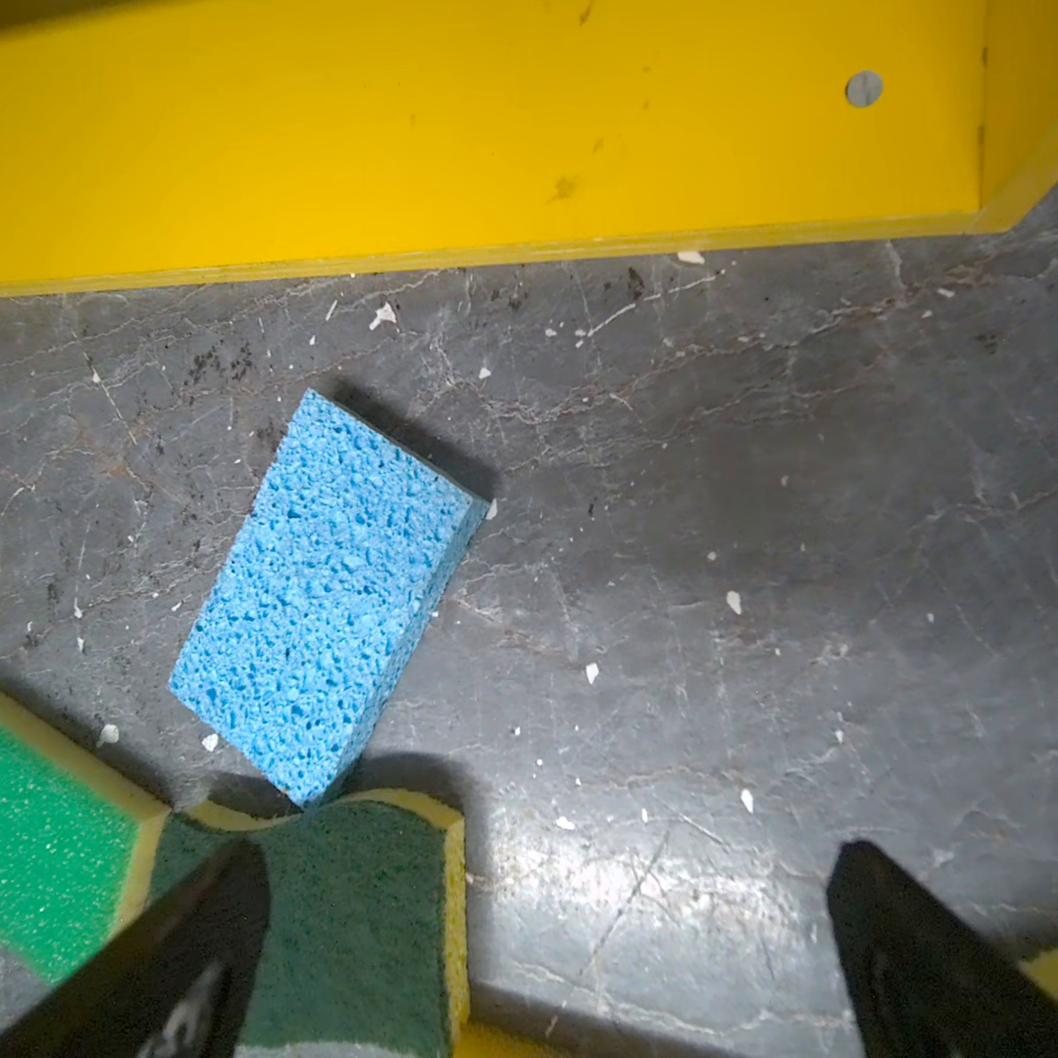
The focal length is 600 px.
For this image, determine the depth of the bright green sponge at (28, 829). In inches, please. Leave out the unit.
9.2
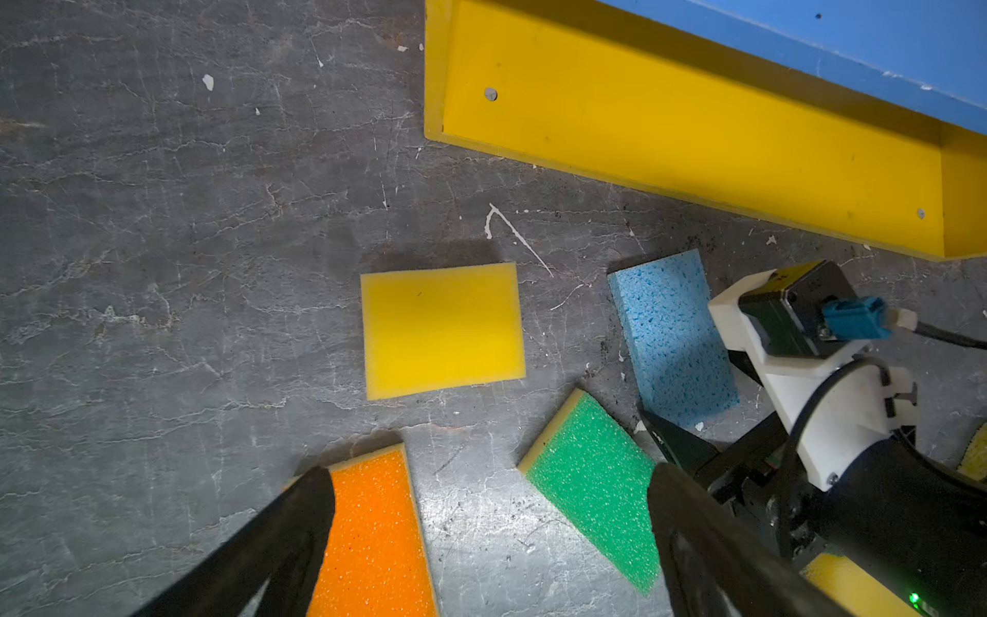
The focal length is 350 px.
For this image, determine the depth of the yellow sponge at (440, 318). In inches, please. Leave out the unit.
8.4
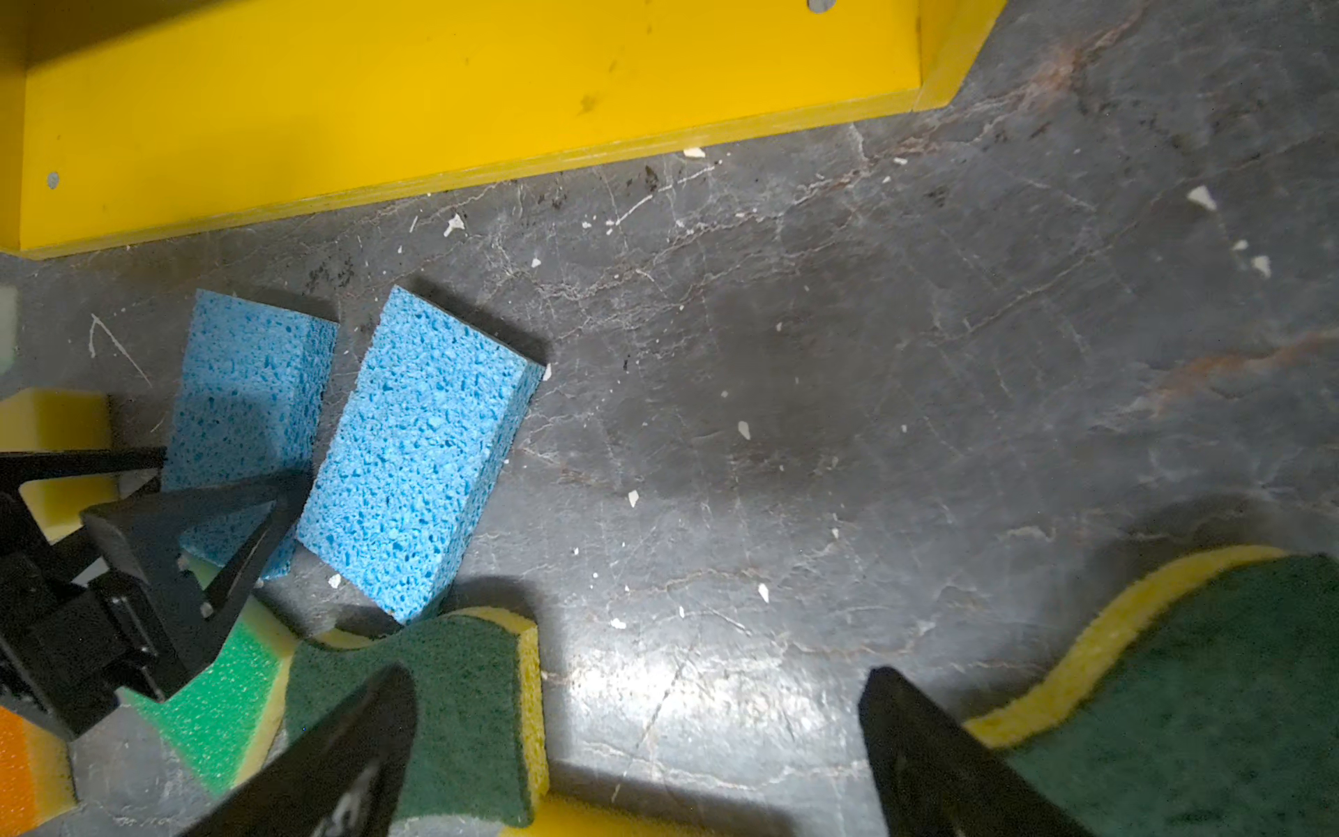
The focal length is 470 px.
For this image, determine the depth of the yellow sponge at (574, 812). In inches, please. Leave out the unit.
7.2
